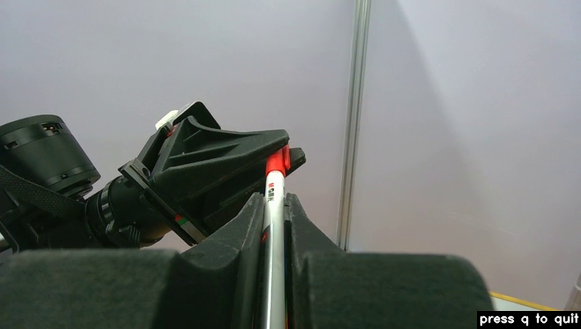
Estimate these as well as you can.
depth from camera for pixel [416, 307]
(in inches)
Approximately 1.2 in.
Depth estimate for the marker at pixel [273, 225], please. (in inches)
4.4 in, roughly.
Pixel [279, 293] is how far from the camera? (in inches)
That's 3.2 in.
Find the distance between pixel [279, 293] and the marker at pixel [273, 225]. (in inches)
They're about 1.3 in apart.
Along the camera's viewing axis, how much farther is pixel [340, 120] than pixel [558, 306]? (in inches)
Pixel [340, 120] sits 13.2 in further back.
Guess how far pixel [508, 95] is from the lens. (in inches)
Around 23.1 in.
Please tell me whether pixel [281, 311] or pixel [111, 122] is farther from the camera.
That's pixel [111, 122].
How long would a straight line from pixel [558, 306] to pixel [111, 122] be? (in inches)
Straight line: 37.2 in.
